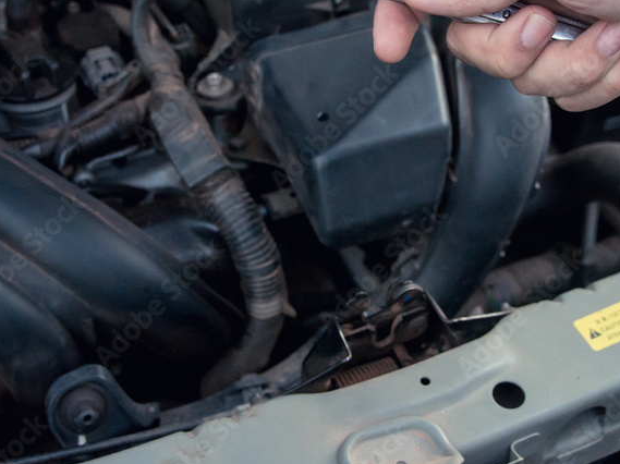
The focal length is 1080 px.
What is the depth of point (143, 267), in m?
0.556
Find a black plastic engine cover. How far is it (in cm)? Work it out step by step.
Position in the image: (354, 127)
Edge pixels: (300, 32), (406, 226)
Size in the image = √((406 - 300)² + (226 - 32)²) = 221 px
True size ≈ 11.9 cm
Depth = focal length × true size / size in the image = 1080 × 11.9 / 221 = 58.2 cm
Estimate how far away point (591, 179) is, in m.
0.710
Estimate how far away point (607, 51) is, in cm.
52.6
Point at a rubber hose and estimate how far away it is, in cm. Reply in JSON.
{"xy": [201, 153], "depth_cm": 57.0}
